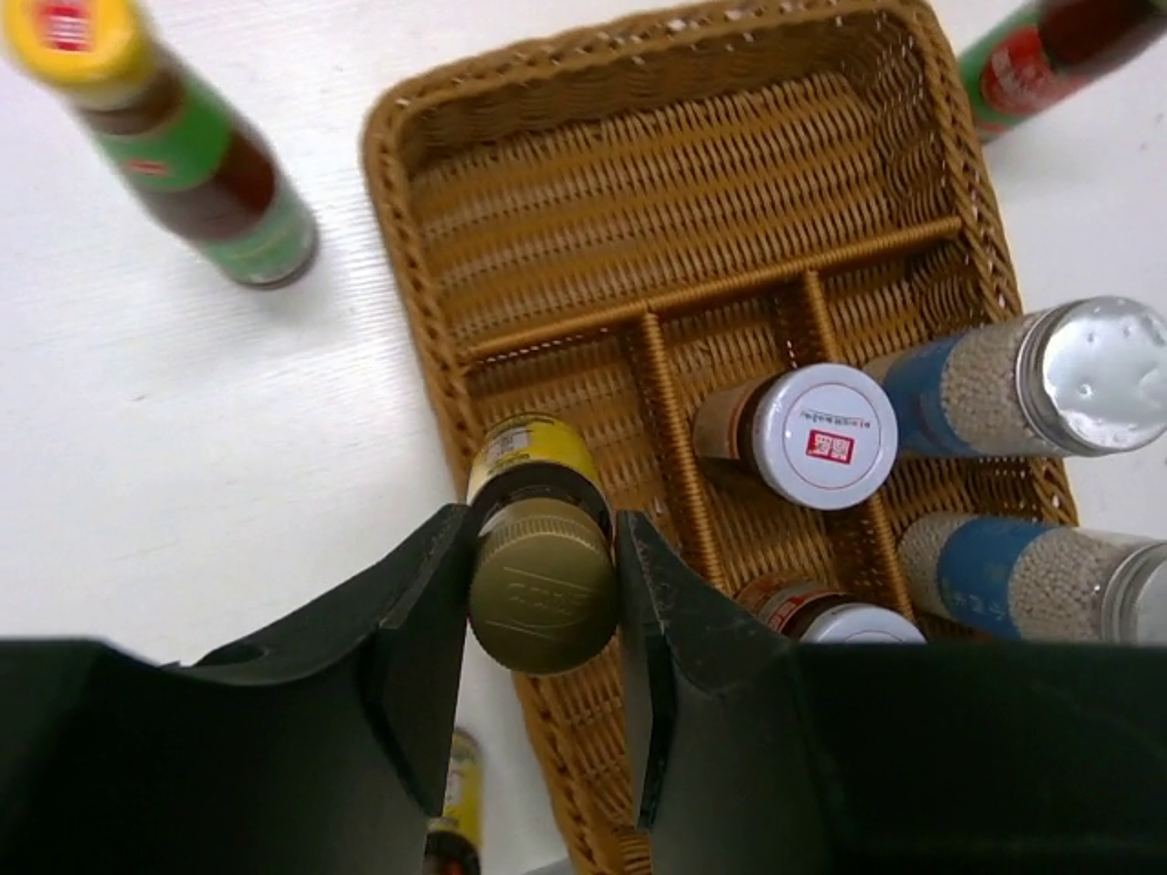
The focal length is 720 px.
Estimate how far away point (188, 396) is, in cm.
35.3
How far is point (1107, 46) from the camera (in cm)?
32.4
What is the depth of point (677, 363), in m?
0.387
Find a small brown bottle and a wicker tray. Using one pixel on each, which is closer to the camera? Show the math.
Small brown bottle: pixel (196, 164), depth ≈ 22.8 cm
Wicker tray: pixel (642, 214), depth ≈ 38.4 cm
Compare the depths: 22.8 < 38.4
Closer: small brown bottle
